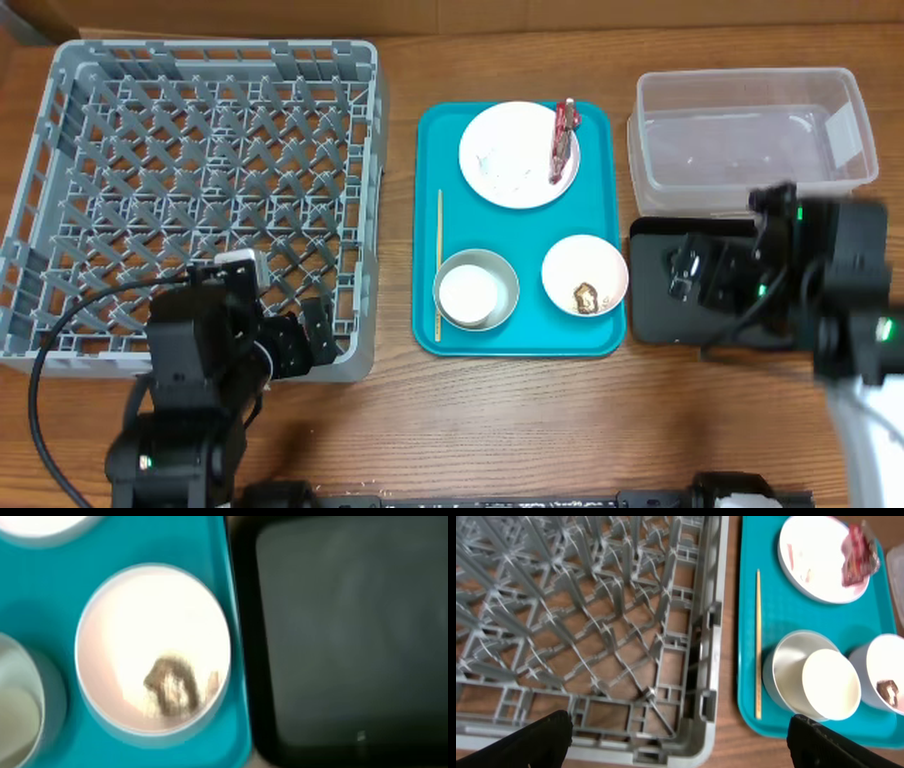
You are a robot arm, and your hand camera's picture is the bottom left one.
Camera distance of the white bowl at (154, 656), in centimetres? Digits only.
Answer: 32.7
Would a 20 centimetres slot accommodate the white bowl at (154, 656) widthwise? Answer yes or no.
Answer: yes
